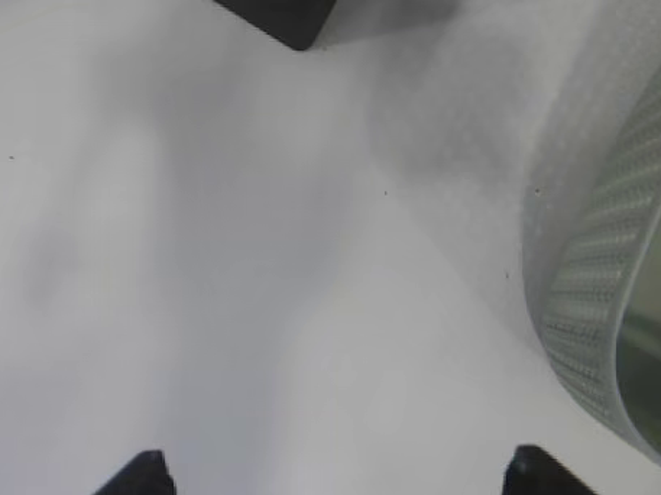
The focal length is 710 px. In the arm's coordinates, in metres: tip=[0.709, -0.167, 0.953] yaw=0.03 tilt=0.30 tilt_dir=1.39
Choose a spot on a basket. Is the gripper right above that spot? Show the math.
Basket: pixel (627, 275)
Where the gripper would land: (301, 329)
Offset right in the picture ≈ 0.084 m
Offset up in the picture ≈ 0.027 m
Picture right, in the arm's axes = (cos(yaw), sin(yaw)) = (cos(0.03), sin(0.03)) = (1.000, 0.030)
Picture up, in the arm's axes = (-sin(yaw), cos(yaw)) = (-0.030, 1.000)
Move = offset right * picture right + offset up * picture up = 0.084 * (1.000, 0.030) + 0.027 * (-0.030, 1.000) = (0.083, 0.030) m
New position = tip + move = (0.709, -0.167) + (0.083, 0.030) = (0.792, -0.137) m
Length of the move = sqrt(0.083^2 + 0.030^2) = 0.088 m
Lined up (within 0.02 m)? 0.088 >= 0.02, so no
